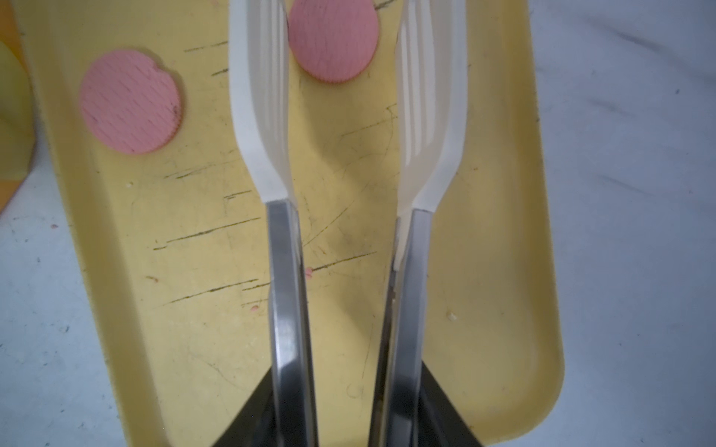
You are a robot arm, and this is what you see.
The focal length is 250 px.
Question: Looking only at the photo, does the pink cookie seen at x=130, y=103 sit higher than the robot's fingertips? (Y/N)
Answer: Y

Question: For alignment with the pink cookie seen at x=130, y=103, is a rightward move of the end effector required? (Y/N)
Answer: N

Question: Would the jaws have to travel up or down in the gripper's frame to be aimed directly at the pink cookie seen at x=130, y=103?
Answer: up

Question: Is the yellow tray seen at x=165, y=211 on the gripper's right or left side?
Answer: left

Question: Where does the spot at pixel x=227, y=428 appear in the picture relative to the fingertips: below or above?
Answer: below

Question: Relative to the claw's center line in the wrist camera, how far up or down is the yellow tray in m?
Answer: up 0.039 m

